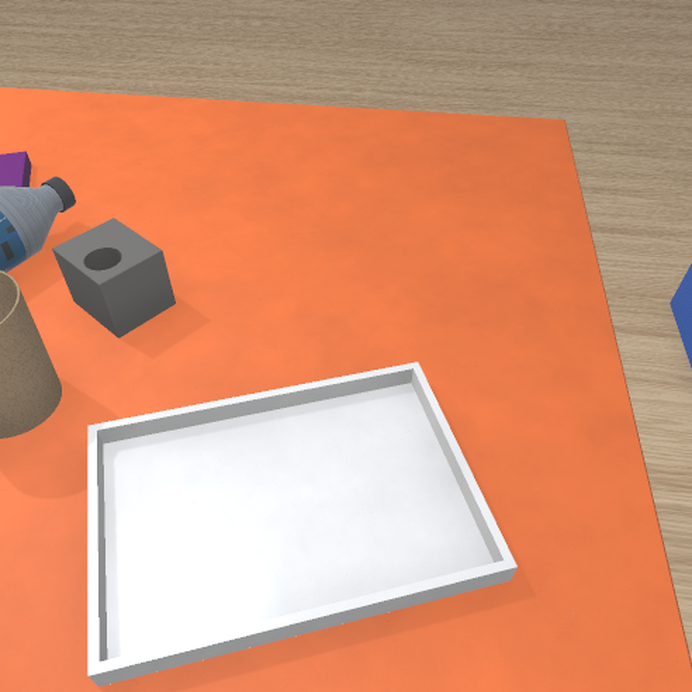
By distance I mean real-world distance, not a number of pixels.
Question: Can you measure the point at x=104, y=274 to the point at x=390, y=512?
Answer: 10.8 inches

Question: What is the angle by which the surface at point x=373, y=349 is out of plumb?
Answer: 90°

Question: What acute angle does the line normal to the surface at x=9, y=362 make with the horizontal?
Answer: 2°

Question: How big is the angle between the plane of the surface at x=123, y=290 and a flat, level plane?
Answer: 90°

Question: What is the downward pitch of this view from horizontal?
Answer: 45°

